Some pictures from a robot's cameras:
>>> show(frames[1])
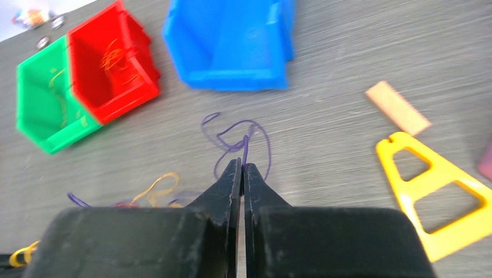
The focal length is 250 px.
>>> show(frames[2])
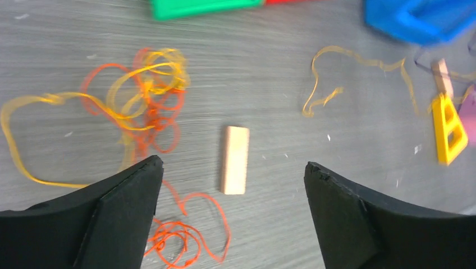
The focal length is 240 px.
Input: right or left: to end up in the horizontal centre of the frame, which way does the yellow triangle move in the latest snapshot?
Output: Left
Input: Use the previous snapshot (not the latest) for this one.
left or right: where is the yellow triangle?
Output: Right
